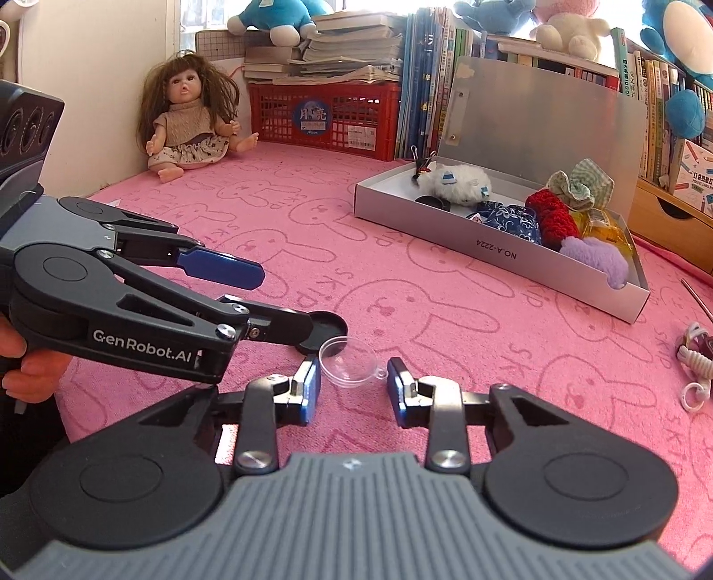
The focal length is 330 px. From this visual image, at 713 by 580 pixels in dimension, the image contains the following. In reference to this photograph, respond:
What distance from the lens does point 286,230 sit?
1.023ft

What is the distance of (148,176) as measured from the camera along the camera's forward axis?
49.0 centimetres

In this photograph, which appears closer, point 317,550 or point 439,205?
point 317,550

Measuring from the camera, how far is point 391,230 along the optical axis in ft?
1.046

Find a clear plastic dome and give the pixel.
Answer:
(350,363)

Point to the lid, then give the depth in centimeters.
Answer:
[327, 329], 19.9 centimeters

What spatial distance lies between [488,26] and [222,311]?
61.6 cm

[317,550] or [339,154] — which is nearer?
[317,550]

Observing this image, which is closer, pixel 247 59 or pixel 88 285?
pixel 88 285

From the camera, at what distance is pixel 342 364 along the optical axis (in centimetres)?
17.8

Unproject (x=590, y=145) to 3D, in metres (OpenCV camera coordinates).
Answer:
(0.341, -0.200, 0.357)

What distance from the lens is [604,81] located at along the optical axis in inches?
12.68

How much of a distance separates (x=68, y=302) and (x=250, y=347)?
0.125m

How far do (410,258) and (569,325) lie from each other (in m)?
0.142

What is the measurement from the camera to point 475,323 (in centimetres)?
21.1

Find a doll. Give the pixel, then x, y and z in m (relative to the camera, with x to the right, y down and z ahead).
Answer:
(191, 121), at (-0.291, -0.293, 0.494)

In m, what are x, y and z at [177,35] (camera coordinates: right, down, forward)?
(-0.354, -0.498, 0.452)

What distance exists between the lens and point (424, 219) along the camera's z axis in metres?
0.295

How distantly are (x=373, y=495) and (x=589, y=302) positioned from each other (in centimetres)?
26.8

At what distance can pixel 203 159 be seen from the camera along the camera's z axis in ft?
1.735
